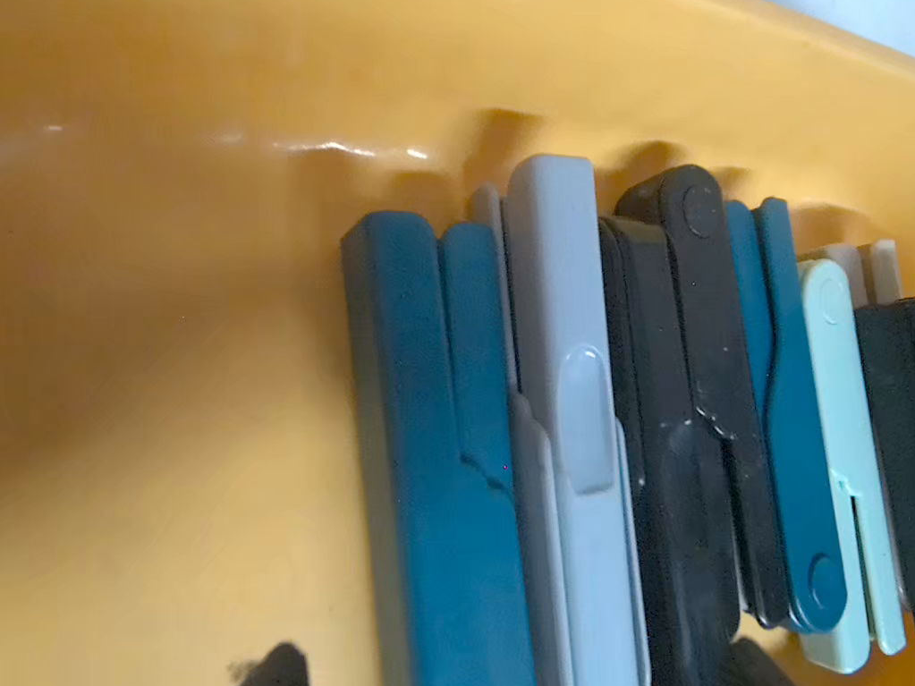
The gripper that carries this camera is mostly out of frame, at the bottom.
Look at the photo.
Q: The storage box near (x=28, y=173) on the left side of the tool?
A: Yes
